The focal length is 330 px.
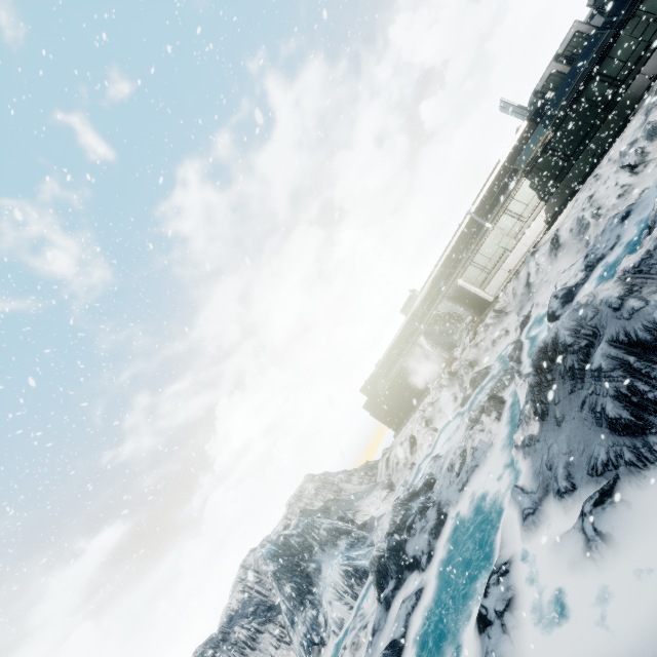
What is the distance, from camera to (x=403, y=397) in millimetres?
27656

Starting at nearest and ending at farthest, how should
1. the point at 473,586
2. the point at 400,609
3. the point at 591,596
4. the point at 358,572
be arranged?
1. the point at 591,596
2. the point at 473,586
3. the point at 400,609
4. the point at 358,572

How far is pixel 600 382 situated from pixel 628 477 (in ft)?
5.73

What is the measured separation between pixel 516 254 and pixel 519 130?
26.4ft

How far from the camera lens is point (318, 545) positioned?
2155cm

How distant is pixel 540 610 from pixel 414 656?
482 cm

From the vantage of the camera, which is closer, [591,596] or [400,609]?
[591,596]

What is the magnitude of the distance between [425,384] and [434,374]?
4.04 ft

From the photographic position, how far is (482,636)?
6605 mm

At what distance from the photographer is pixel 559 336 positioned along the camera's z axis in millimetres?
8148

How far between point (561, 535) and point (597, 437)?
2.05m

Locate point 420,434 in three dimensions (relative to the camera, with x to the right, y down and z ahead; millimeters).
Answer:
(5961, 6893, 21312)

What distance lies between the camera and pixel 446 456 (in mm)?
15688

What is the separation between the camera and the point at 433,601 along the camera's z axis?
31.7 feet

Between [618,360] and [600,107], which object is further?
[600,107]

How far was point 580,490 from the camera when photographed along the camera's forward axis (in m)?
6.55

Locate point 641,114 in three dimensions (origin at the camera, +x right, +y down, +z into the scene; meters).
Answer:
(15.12, -10.35, 15.89)

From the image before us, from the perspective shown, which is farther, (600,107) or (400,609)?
(600,107)

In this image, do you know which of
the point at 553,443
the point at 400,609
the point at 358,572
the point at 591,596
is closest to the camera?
the point at 591,596

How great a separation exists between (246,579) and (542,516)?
79.3 feet

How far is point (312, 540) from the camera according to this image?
22.1 metres

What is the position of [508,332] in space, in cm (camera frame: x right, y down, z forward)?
(974, 19, 1777)

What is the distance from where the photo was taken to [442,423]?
66.1 feet
